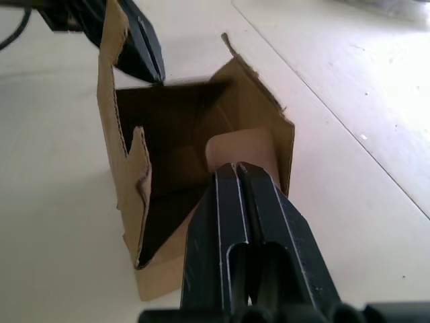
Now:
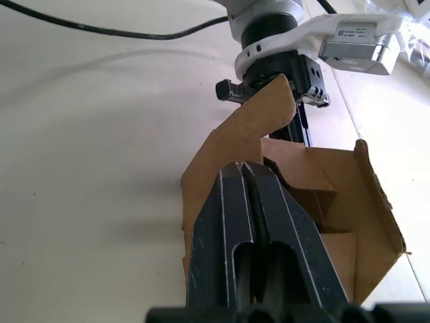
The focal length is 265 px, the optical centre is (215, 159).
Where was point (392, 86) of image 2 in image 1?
[324, 21]
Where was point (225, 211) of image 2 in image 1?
on the gripper
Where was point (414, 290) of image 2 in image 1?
[397, 193]
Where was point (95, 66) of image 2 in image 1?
[12, 99]
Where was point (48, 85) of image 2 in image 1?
out of view
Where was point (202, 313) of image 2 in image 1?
on the gripper
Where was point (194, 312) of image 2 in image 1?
on the gripper
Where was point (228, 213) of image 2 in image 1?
on the gripper
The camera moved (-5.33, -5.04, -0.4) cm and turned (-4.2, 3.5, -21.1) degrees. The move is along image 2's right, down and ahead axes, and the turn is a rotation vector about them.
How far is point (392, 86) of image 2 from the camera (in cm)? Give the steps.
Match in image 1: (324, 21)
Lens distortion: small
With the camera's turn undone = (324, 21) rotated by (4.2, -3.5, 21.1) degrees = (355, 47)
Disparity in y = 47 - 86 = -39 px
Pixels from centre = 47 - 159 = -112 px
Depth = (focal length * move down - pixels from centre * move ahead) / disparity = (265 * (-5.04) - (-112) * (-0.4)) / (-39) = (-1335.6 - 44.8) / (-39) = -1380.4 / (-39) = 35.4 cm
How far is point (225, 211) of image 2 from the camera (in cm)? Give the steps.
Match in image 1: it moves with the camera, so can't triangulate
Depth by eye ≈ 6.6 cm
